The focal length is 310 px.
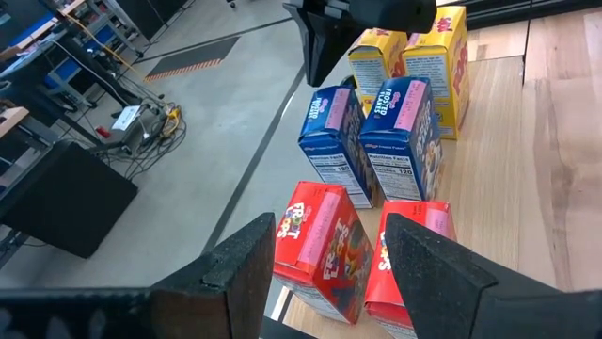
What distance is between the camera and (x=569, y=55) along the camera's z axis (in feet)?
1.34

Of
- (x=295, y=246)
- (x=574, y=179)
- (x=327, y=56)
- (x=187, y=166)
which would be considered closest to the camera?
(x=295, y=246)

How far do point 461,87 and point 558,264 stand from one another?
0.19m

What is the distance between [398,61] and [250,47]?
3049mm

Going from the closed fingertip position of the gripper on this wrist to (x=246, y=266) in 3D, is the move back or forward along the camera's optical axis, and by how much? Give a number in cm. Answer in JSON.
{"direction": "back", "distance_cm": 3.9}

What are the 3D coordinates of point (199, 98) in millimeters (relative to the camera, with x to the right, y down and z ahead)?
(-974, -694, 2853)

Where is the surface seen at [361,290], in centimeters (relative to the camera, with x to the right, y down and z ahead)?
(5.3, 10.9, 28.0)

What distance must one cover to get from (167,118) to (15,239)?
5.049 ft

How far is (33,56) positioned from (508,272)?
3.05 m

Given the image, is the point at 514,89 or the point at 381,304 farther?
the point at 514,89

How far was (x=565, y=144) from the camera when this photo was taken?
338 mm

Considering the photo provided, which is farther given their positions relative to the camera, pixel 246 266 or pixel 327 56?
pixel 327 56

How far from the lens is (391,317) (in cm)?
16.9

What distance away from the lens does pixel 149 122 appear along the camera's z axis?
9.588ft

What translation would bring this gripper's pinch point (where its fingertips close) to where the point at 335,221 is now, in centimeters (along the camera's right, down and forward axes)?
(1.2, 1.6, 10.7)

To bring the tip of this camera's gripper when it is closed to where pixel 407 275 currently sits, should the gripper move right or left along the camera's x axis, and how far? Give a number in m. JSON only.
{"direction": "right", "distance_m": 0.020}

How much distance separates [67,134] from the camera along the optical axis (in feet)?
9.87

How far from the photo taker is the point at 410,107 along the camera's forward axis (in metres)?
0.24

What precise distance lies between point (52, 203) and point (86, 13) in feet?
11.84

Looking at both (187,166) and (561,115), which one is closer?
(561,115)

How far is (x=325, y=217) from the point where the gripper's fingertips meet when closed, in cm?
10.4

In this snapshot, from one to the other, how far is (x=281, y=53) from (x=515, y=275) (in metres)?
2.89

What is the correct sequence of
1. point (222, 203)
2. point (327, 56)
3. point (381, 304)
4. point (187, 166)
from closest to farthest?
1. point (381, 304)
2. point (327, 56)
3. point (222, 203)
4. point (187, 166)

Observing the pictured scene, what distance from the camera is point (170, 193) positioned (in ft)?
6.89

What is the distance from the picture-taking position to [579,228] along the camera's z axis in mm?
286

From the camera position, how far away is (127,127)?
2.82 m

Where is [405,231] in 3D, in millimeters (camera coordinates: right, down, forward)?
(30, 17, 89)
